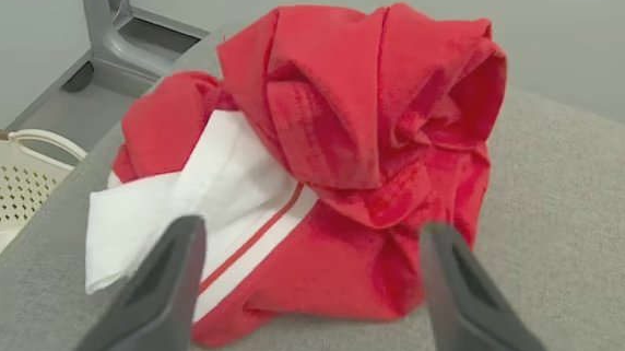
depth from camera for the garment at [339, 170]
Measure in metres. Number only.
0.246
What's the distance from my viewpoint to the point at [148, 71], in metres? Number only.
0.871
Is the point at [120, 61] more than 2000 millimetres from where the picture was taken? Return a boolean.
false
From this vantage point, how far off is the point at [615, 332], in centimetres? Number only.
31.8
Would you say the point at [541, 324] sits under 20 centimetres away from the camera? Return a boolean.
false
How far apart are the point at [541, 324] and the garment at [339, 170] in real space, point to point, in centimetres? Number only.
16.6
